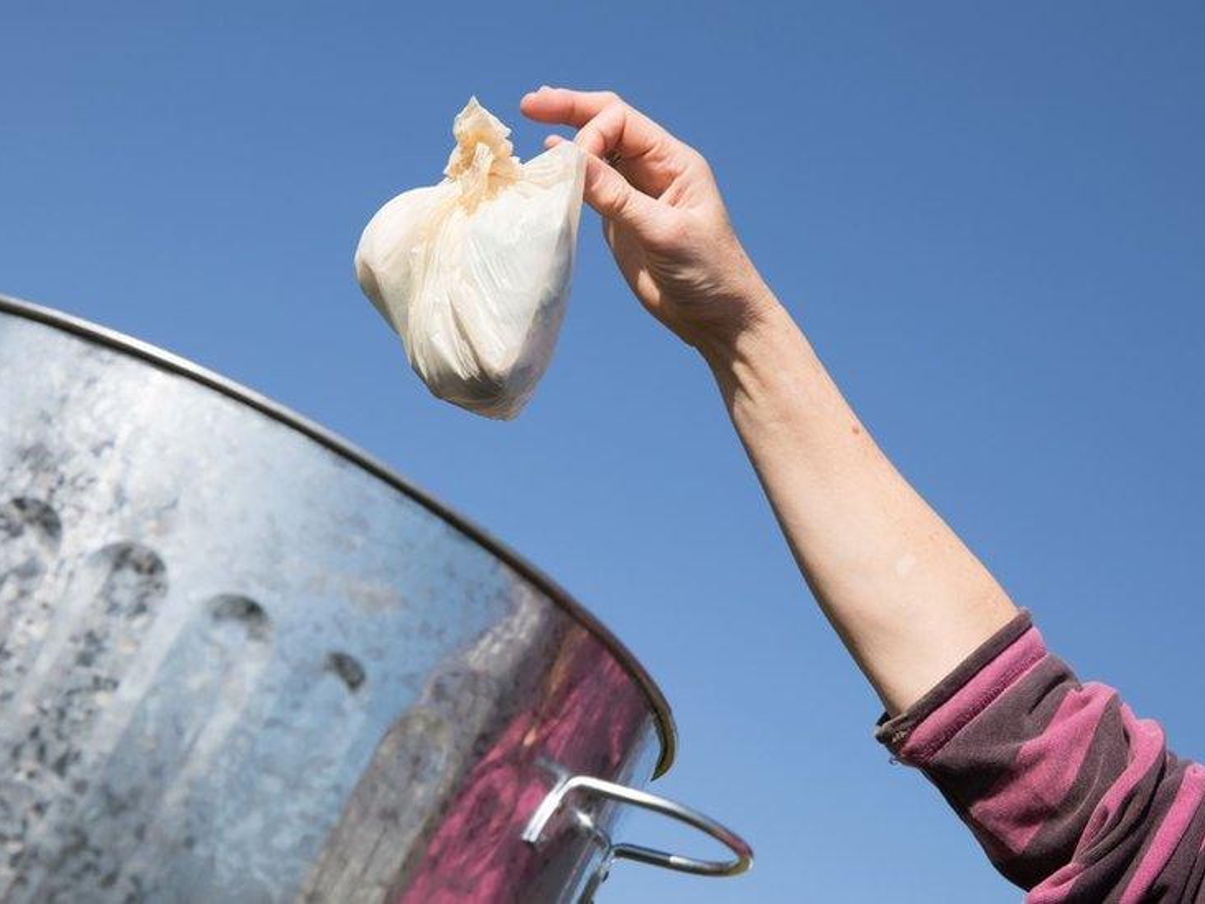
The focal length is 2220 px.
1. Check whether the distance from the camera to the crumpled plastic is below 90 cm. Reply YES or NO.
NO.
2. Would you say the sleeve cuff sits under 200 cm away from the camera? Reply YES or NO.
YES.
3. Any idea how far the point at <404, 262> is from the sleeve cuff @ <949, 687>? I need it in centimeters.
40.2 cm.
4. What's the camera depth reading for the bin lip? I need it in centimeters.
108.2 cm.
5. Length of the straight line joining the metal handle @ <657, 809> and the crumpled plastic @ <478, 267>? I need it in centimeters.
31.2 cm.
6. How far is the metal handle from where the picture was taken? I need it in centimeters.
116.9 cm.
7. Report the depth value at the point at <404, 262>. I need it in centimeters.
130.0 cm.
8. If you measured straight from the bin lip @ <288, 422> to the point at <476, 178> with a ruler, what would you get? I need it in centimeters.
27.4 cm.
